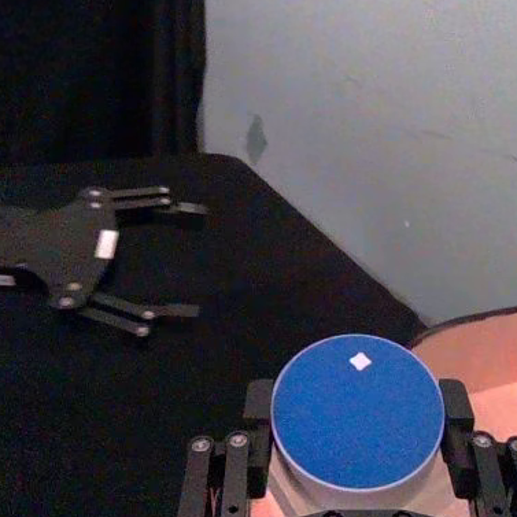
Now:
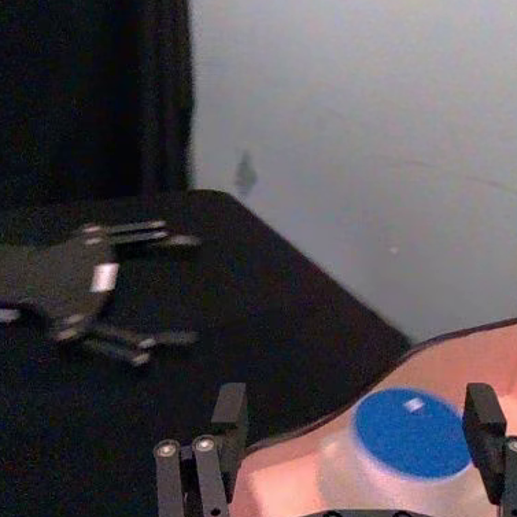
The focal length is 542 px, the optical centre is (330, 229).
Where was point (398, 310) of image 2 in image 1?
[408, 286]
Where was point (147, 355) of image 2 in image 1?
[149, 327]
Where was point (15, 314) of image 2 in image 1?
[13, 279]
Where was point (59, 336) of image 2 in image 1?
[58, 304]
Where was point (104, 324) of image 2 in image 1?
[105, 293]
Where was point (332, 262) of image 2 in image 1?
[342, 233]
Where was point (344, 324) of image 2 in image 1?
[353, 297]
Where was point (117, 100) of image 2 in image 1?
[126, 58]
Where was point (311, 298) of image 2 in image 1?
[320, 269]
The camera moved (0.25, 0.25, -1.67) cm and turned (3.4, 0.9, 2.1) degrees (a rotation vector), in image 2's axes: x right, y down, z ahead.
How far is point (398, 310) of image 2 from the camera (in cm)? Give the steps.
In image 1: (408, 286)
Lens distortion: small
With the camera's turn undone = (408, 286) rotated by (-3.4, -0.9, -2.1) degrees = (403, 316)
Parallax in y = 316 - 310 = 6 px, too small to triangulate
Depth by eye ≈ 54.6 cm
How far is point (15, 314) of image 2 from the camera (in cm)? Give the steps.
In image 1: (13, 279)
Lens distortion: small
With the camera's turn undone = (13, 279) rotated by (-3.4, -0.9, -2.1) degrees = (2, 324)
Parallax in x = 2 - 15 = -13 px
Pixels from centre = 2 - 330 = -328 px
Depth = (focal length × move right - pixels from centre × move ahead) / parallax = (542 × 0.25 - (-328) × (-1.67)) / (-13) = (135.5 - 547.76) / (-13) = -412.26 / (-13) = 31.7 cm
